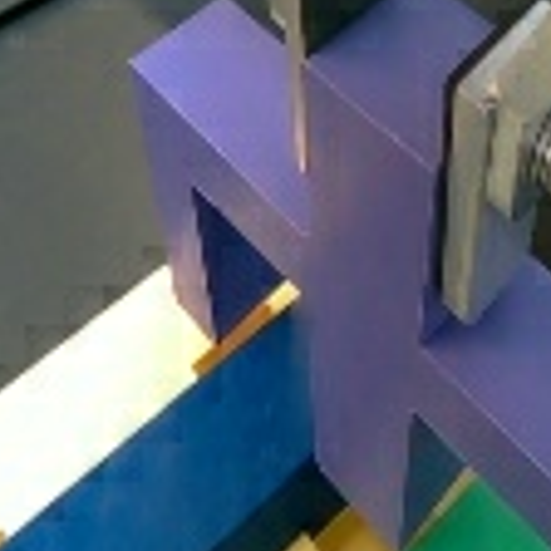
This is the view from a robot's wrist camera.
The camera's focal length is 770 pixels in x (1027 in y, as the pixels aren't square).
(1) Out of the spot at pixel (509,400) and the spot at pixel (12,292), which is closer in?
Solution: spot at pixel (509,400)
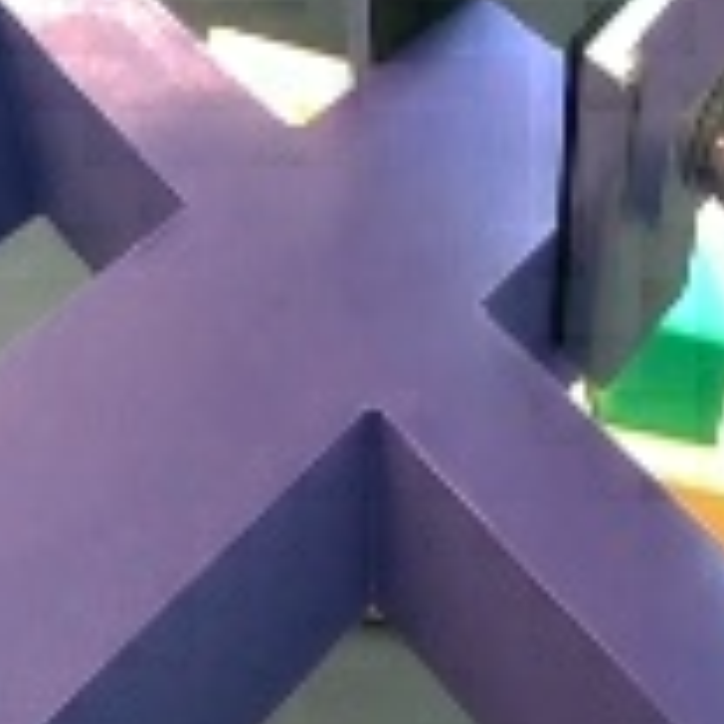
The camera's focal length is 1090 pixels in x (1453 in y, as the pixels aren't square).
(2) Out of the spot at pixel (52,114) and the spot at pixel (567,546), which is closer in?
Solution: spot at pixel (567,546)
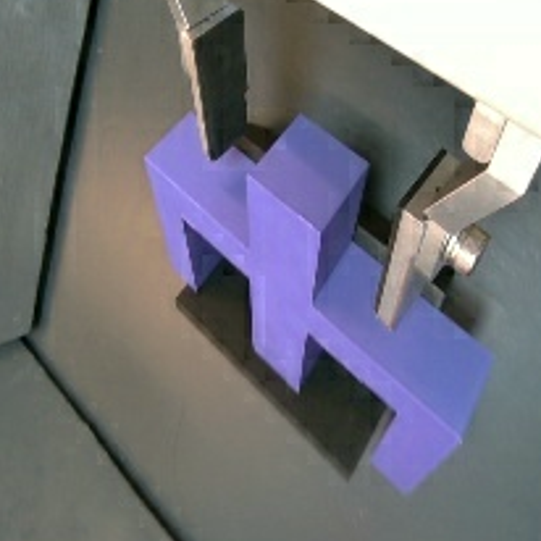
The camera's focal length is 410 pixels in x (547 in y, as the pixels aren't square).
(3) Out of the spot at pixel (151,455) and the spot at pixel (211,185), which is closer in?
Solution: spot at pixel (211,185)
